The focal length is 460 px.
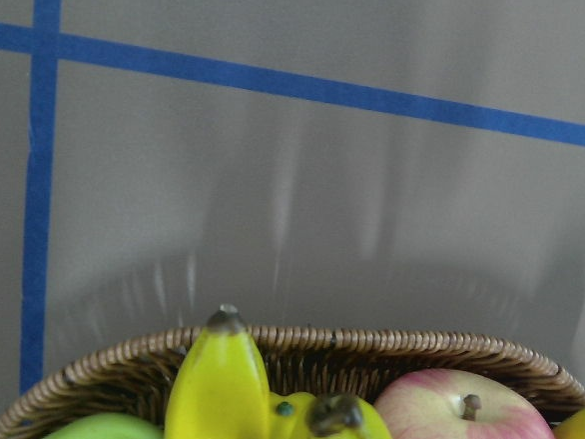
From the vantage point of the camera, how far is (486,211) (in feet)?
0.78

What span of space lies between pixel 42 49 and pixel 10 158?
0.158ft

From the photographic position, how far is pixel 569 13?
21.9 centimetres

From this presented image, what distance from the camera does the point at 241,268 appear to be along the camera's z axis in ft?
0.74

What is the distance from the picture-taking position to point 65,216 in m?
0.21

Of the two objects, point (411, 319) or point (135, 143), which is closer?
point (135, 143)

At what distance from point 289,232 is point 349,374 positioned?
0.07m

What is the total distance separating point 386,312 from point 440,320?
31mm

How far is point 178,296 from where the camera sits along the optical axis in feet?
0.73

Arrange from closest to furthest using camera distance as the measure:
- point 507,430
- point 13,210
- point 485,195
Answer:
point 507,430
point 13,210
point 485,195

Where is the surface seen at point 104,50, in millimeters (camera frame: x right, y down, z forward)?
(-80, -71, 196)

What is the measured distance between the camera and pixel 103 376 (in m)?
0.18

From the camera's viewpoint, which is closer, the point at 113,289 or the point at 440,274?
the point at 113,289

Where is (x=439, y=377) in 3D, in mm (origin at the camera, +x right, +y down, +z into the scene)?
(64, 69, 200)

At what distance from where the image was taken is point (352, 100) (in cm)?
21.4

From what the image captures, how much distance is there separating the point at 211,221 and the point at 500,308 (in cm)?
16.3

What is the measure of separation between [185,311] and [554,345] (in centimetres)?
20.7

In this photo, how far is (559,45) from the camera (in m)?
0.22

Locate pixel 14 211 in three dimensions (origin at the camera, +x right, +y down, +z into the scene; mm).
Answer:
(-123, -4, 205)

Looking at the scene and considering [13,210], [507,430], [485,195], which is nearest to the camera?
[507,430]

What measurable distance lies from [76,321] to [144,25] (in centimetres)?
13.8

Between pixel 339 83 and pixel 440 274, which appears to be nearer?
pixel 339 83

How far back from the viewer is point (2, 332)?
21.5 cm
